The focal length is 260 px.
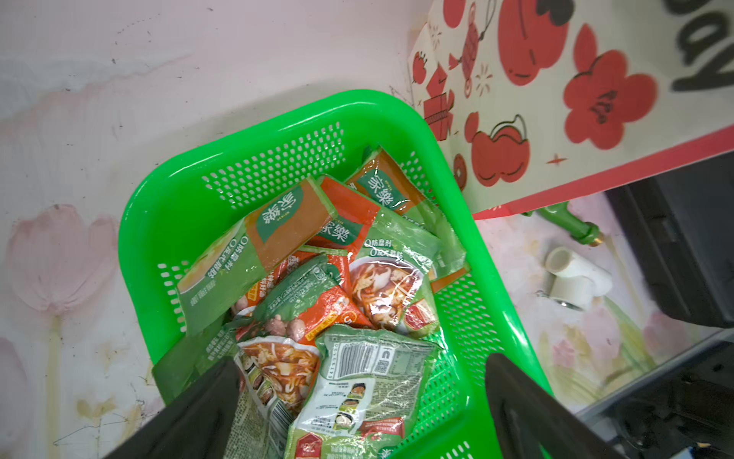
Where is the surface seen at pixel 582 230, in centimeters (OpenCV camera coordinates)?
(26.9, 0.8, 31.4)

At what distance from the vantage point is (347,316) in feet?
0.741

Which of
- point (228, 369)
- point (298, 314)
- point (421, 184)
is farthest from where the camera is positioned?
point (421, 184)

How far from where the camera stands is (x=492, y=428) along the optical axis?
0.264 m

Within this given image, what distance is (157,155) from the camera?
295 millimetres

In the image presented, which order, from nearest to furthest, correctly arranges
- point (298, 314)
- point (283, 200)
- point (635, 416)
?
point (283, 200) → point (298, 314) → point (635, 416)

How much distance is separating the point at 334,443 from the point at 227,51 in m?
0.423

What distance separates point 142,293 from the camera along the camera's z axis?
189 millimetres

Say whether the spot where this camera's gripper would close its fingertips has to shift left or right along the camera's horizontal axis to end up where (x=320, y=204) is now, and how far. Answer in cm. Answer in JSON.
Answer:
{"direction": "left", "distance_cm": 3.0}

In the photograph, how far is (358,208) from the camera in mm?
238

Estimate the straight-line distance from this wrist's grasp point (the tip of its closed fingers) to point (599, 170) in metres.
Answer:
0.142

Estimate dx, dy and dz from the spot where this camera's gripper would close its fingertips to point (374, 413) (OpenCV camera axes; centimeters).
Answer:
(1.1, 11.9, 14.9)

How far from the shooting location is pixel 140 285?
0.623 feet

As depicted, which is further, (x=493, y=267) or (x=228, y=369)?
(x=493, y=267)

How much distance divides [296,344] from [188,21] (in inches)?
14.94

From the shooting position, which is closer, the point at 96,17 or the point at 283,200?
the point at 283,200

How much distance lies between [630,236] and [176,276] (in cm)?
51.7

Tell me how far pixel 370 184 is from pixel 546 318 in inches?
10.75

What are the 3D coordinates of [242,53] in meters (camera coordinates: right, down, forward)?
(-0.149, -0.198, 0.320)

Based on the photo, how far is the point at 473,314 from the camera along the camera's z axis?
0.245 m

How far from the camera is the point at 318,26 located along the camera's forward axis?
33.5cm

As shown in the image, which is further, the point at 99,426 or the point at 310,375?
the point at 99,426

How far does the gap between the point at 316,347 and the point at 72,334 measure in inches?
10.28

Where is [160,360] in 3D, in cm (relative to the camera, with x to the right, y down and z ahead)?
(-13.3, 8.5, 17.0)

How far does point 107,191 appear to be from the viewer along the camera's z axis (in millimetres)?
285

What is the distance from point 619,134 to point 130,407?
43.7cm

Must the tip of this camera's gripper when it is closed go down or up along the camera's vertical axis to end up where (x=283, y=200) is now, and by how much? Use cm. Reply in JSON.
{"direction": "up", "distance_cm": 6.7}
